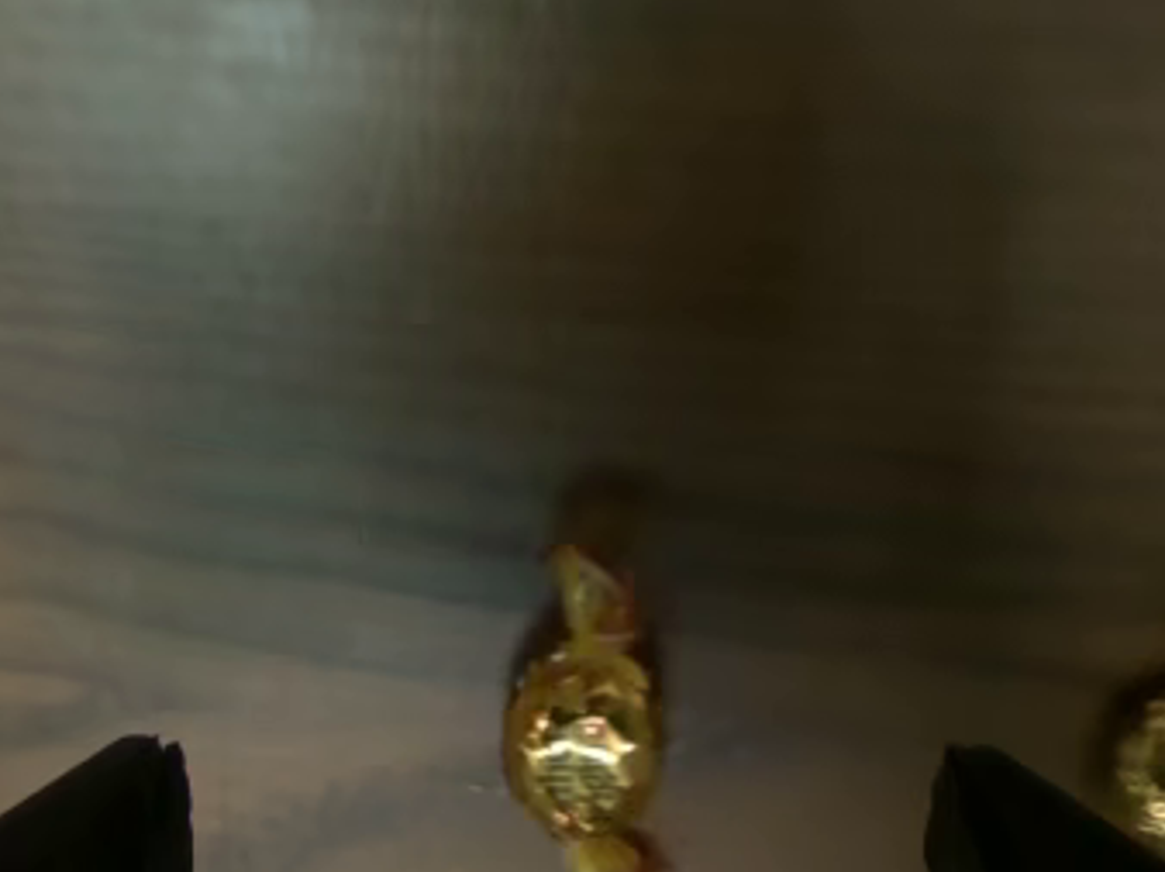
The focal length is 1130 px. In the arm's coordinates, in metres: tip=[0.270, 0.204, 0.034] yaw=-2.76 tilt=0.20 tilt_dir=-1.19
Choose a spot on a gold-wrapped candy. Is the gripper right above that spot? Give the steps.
Gold-wrapped candy: pixel (580, 728)
Where the gripper would land: (580, 546)
Gap right in the picture ≈ 0.001 m
Gap up in the picture ≈ -0.019 m
Picture right, in the arm's axes = (cos(yaw), sin(yaw)) = (cos(-2.76), sin(-2.76)) = (-0.928, -0.372)
Picture up, in the arm's axes = (-sin(yaw), cos(yaw)) = (0.372, -0.928)
Move = gap right × picture right + gap up × picture up = 0.001 × (-0.928, -0.372) + (-0.019) × (0.372, -0.928) = (-0.008, 0.017) m
New position = tip + move = (0.270, 0.204) + (-0.008, 0.017) = (0.262, 0.221) m
Distance to move = √((-0.008)² + 0.017²) = 0.019 m
Lined up (within 0.02 m)? 0.019 < 0.02, so yes
